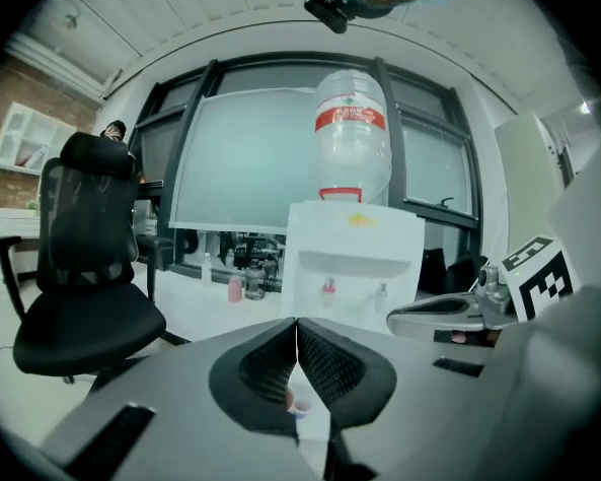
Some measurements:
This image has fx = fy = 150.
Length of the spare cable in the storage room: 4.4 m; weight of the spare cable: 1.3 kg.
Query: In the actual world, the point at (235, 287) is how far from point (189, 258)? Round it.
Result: about 70 centimetres
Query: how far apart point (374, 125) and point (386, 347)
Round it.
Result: about 45 centimetres
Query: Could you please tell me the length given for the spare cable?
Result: The spare cable's length is given as 4.4 m.
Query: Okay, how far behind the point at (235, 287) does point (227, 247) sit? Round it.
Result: about 32 centimetres
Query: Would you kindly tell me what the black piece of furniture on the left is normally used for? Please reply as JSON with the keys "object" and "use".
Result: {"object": "office chair", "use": "sitting on, usually at a desk"}
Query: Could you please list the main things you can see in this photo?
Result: The photo shows a black office chair, a white water dispenser with a large bottle on top, windows with a pale blind, a black-and-white marker and black gripper fingers.
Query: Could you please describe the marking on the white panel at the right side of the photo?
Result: It has a blocky black-and-white square pattern, like a printed tracking marker.
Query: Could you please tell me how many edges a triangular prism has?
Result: A triangular prism has nine edges.
